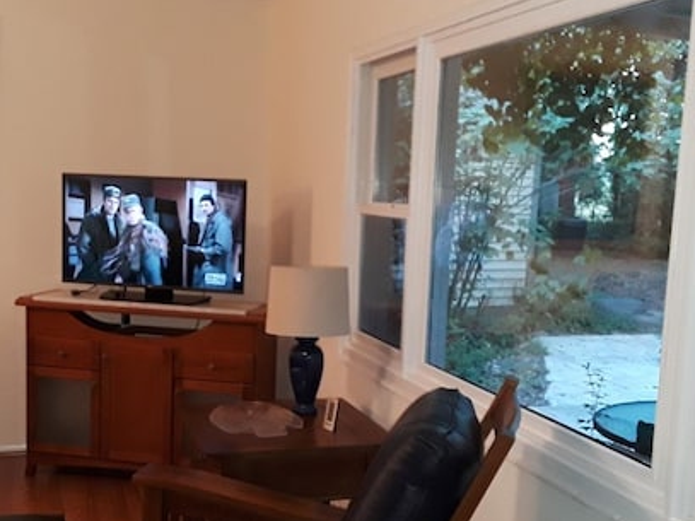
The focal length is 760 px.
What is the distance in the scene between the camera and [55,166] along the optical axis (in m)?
3.76

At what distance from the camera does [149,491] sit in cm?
191

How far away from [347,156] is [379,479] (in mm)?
1754

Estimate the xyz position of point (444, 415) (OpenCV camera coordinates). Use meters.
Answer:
(0.19, 0.31, 1.52)

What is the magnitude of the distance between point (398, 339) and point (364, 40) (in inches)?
43.1

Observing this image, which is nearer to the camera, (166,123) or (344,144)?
(344,144)

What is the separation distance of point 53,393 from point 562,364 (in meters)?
2.61

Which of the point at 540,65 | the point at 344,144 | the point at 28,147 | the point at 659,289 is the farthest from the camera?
the point at 28,147

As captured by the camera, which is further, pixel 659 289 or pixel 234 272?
pixel 234 272

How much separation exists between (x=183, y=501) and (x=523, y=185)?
4.06 ft

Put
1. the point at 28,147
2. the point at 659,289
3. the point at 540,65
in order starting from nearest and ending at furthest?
the point at 659,289, the point at 540,65, the point at 28,147

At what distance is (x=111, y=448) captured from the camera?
339 centimetres

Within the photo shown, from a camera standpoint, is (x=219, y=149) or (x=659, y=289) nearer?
(x=659, y=289)

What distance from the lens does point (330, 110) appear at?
3173mm

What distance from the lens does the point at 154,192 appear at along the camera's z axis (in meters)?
3.41

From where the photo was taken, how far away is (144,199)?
3410 mm

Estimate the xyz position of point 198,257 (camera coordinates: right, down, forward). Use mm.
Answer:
(-678, -16, 3434)

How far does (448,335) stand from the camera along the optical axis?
95.7 inches

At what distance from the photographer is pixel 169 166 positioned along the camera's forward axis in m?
3.94

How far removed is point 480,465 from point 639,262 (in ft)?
1.91

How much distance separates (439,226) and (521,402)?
633 mm

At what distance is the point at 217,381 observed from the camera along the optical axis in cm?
332

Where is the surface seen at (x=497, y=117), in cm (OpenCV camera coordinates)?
(42, -41, 221)
